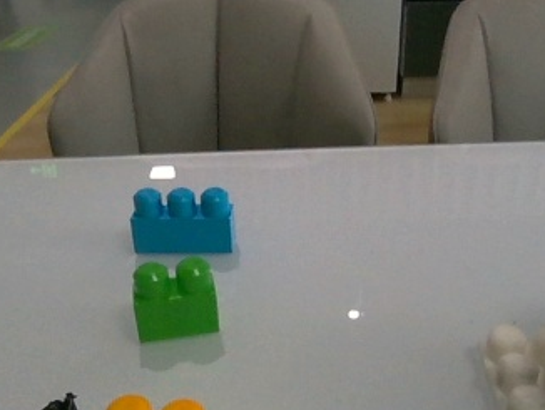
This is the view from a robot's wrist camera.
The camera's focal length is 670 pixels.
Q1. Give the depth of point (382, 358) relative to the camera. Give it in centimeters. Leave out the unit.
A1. 50.2

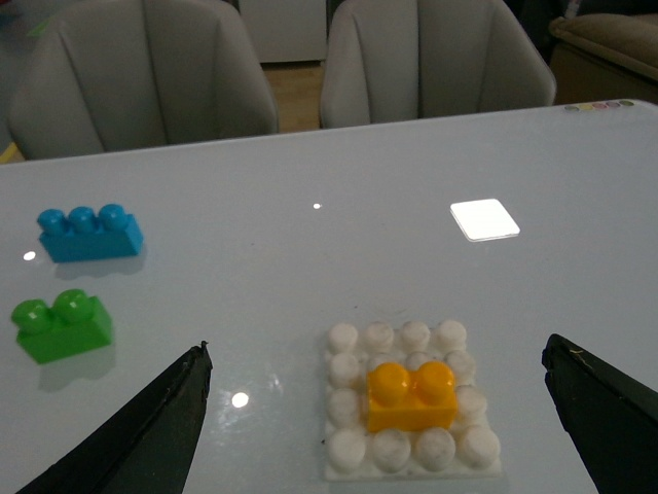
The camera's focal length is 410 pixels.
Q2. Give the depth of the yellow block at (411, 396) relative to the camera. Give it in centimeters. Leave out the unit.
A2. 29.0

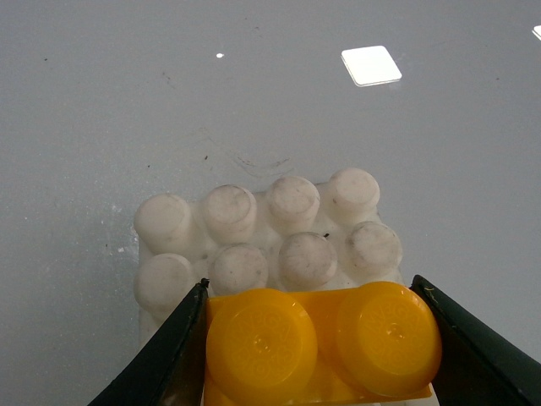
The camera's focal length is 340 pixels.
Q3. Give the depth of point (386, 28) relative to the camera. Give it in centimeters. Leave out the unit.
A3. 28.6

